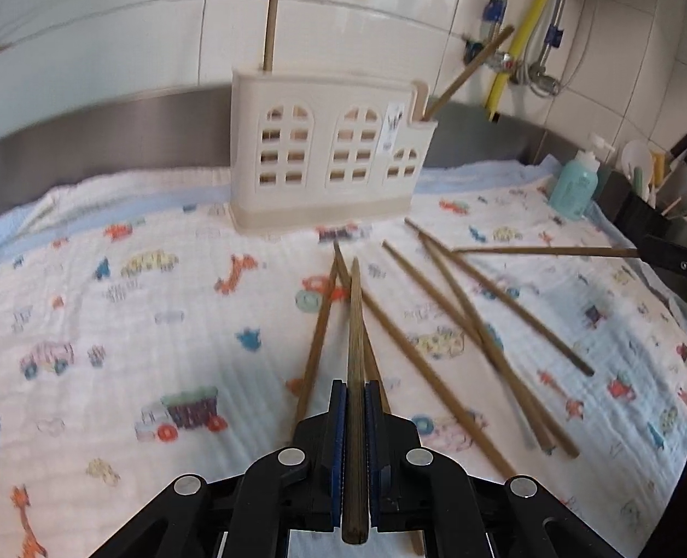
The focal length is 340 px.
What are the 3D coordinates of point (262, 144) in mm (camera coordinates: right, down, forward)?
(-63, -105, 243)

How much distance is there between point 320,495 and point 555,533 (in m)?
0.055

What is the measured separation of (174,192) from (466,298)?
1.004 ft

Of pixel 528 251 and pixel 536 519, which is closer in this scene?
pixel 536 519

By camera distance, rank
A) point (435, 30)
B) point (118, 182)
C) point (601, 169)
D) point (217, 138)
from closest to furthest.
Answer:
point (118, 182), point (217, 138), point (435, 30), point (601, 169)

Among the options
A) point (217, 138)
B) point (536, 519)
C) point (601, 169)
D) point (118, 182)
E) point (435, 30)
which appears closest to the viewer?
point (536, 519)

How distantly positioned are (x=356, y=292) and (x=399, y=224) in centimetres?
13.3

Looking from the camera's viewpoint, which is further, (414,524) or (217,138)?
(217,138)

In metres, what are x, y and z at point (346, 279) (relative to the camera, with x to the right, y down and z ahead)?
(0.002, 0.001, 0.262)

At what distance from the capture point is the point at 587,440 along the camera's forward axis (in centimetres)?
17.6

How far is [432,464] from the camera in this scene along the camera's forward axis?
7.1cm

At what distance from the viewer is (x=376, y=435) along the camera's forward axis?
84 millimetres

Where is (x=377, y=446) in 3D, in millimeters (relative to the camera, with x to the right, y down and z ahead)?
(9, 43, 80)

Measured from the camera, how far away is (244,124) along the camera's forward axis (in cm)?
22.9

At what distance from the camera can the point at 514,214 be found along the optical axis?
0.425 m

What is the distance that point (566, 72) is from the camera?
48.1 cm

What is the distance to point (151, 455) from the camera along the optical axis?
13.8 cm

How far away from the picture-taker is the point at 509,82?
0.472 metres

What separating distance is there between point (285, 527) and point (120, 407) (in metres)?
0.152

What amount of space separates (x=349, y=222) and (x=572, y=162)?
0.432 m

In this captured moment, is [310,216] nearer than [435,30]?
Yes

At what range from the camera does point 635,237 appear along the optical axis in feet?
1.427

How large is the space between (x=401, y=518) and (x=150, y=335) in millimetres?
195
